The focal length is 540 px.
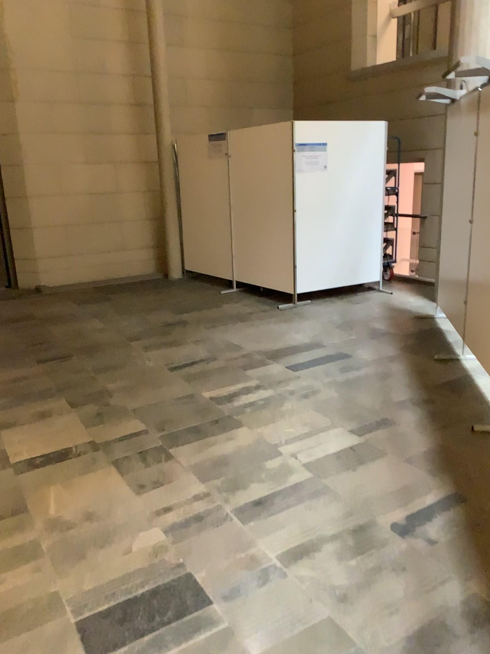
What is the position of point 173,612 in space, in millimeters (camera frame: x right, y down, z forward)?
(-252, 999, 1913)

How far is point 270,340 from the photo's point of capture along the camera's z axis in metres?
4.85

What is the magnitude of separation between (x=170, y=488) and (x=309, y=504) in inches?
26.5

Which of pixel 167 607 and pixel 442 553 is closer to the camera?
pixel 167 607

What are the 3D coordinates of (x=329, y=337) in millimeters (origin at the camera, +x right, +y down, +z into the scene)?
(751, 96, 4847)

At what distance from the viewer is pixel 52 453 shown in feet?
9.96

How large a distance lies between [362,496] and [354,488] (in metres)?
0.07

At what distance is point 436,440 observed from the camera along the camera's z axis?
9.86 feet

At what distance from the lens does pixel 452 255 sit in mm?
4555

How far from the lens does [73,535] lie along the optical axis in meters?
2.34

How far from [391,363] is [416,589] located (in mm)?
2367

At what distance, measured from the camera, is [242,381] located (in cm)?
399

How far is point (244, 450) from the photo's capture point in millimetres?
2994

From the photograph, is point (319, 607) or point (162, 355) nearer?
point (319, 607)

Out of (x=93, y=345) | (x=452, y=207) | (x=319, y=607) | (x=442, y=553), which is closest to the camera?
(x=319, y=607)

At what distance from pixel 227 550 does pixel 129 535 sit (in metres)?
0.43

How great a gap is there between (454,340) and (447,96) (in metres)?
1.89

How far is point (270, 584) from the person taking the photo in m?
2.02

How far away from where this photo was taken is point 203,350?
4681mm

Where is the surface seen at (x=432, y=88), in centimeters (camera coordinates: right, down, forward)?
(135, -171, 392)

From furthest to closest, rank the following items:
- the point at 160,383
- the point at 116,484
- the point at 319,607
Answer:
the point at 160,383 → the point at 116,484 → the point at 319,607

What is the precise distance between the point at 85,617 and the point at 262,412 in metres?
1.77
